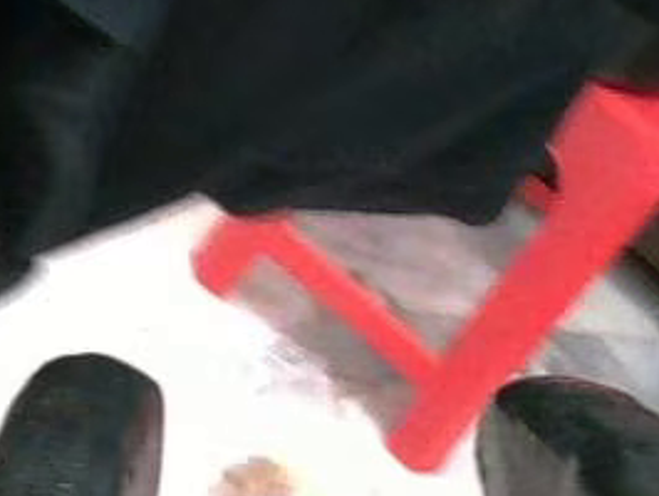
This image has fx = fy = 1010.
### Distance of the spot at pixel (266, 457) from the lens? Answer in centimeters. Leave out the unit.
92.0

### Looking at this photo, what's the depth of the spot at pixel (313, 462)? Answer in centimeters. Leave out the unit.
93.6

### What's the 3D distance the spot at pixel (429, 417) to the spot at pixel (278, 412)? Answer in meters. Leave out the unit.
0.143

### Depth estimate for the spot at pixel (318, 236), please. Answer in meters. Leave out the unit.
1.116

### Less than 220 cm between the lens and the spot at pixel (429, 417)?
yep

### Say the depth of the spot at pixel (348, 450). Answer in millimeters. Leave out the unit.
958

